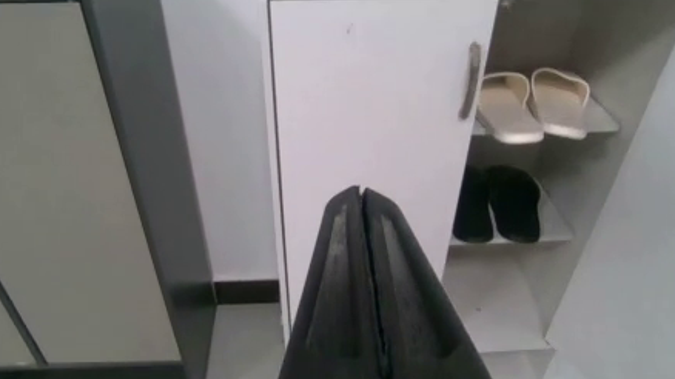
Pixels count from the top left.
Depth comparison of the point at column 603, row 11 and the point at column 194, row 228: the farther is the point at column 194, row 228.
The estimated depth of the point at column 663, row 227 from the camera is 68.2 centimeters.
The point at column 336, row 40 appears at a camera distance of 56.6 centimeters.
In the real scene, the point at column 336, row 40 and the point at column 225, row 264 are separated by 69.9 centimeters, point to point.
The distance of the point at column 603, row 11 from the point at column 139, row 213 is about 72.3 centimeters.
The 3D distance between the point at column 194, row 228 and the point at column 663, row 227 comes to 75.9 centimeters.
